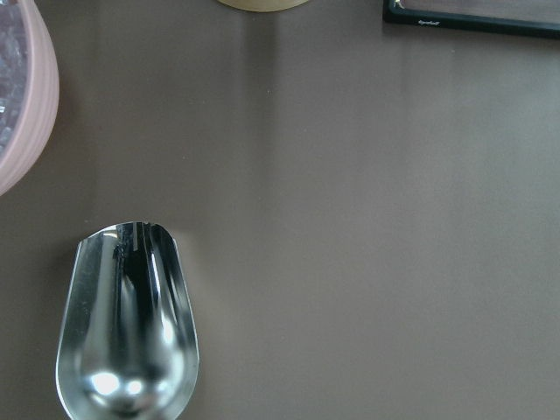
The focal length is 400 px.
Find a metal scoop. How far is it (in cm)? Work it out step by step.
Pixel: (126, 325)
Edge pixels: (62, 320), (193, 320)
Apparent span = 193 - 62 = 131 px
Actual span ≈ 8.9 cm
Depth = focal length · actual span / apparent span = 400 · 8.9 / 131 = 27.2 cm
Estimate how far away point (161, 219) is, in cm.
31.2
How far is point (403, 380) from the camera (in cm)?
32.3
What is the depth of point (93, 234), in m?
0.31
